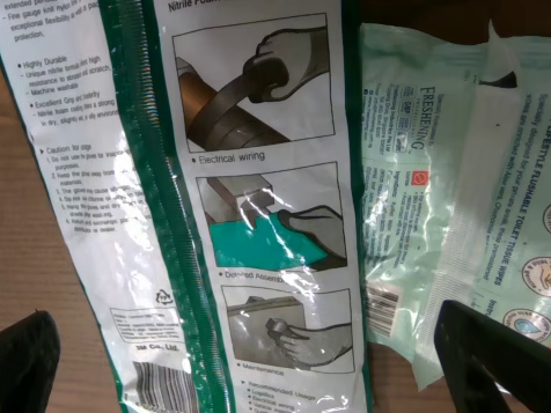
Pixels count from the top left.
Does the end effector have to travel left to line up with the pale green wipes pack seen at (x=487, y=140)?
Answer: no
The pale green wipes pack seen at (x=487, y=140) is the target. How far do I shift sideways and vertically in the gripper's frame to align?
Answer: 7.3 cm to the right, 4.3 cm up.
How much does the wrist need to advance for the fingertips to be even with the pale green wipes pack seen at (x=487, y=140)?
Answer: 3.5 cm.
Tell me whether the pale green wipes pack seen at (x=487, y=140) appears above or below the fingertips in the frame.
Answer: Above.
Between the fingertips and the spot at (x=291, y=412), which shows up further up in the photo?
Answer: The fingertips.
